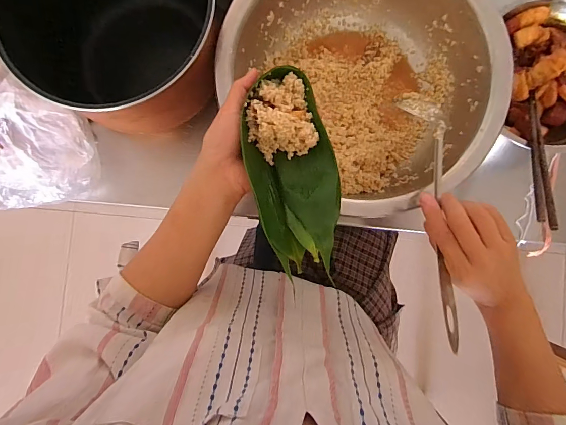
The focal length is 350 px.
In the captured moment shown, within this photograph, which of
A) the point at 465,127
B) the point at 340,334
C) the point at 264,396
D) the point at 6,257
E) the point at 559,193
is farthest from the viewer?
the point at 6,257

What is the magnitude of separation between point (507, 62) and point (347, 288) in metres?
0.36

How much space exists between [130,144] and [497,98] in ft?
1.63

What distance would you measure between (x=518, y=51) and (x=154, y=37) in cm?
49.0

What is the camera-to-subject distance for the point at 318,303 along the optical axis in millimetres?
357

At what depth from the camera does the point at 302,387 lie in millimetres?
243

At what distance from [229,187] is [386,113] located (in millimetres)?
278

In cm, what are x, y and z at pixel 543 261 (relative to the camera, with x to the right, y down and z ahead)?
(81.1, 15.3, 107.7)

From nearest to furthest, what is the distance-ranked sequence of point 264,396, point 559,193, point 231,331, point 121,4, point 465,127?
1. point 264,396
2. point 231,331
3. point 465,127
4. point 121,4
5. point 559,193

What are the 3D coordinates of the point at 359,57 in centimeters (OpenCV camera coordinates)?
(10.6, -21.5, 48.2)

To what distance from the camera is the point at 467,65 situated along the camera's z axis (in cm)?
42.4

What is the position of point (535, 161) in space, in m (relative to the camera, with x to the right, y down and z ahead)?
(0.292, -0.059, 0.399)

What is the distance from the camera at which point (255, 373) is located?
0.26 metres

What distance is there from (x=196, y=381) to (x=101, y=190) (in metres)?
0.37

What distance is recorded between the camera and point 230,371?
0.26m

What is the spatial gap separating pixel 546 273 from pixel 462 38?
971 mm

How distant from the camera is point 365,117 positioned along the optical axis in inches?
17.56

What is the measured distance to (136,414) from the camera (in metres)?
0.21

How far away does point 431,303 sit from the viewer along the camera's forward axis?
106.5 centimetres

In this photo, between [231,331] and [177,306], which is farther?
[177,306]

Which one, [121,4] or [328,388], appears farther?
[121,4]

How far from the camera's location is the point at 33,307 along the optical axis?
184.5cm

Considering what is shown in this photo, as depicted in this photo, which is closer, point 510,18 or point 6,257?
point 510,18
